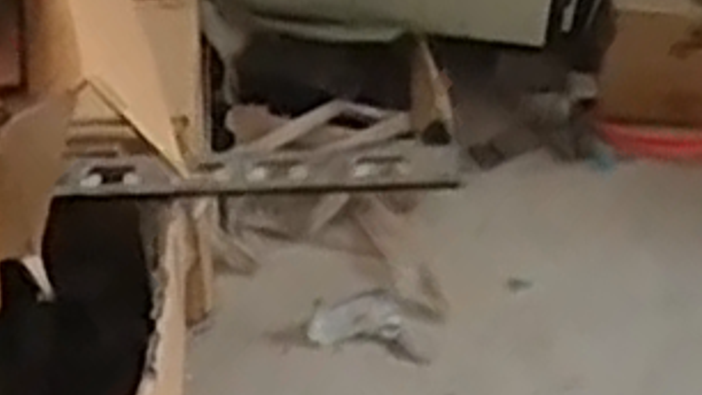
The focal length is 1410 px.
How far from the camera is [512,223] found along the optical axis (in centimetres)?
191.4

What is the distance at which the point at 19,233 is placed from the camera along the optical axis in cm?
120.6

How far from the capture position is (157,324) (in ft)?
4.43

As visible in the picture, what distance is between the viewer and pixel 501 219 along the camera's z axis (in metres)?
1.92

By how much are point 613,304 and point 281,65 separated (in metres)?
0.56

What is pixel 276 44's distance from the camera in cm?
195.6

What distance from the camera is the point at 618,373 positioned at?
1.79m

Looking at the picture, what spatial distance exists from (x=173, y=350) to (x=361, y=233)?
61.9 centimetres

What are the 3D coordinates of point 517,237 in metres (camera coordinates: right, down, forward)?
(0.226, 0.054, 1.899)

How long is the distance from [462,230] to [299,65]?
0.33m

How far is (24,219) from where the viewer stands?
1.19 meters

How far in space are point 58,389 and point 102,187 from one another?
0.707ft

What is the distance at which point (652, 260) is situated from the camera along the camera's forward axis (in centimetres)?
190.0

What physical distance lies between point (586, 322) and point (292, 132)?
1.552 feet

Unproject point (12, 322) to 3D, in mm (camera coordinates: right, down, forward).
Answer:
(-343, 128, 1440)

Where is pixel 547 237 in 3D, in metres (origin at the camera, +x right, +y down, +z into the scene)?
(0.267, 0.055, 1.905)

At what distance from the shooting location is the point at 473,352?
5.934 ft
